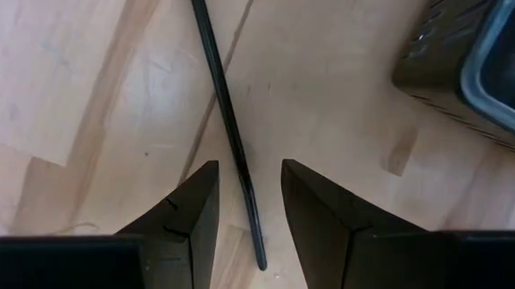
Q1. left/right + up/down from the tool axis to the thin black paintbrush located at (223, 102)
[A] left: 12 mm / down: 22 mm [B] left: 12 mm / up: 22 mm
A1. B

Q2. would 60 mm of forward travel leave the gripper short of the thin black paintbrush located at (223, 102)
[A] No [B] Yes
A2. A

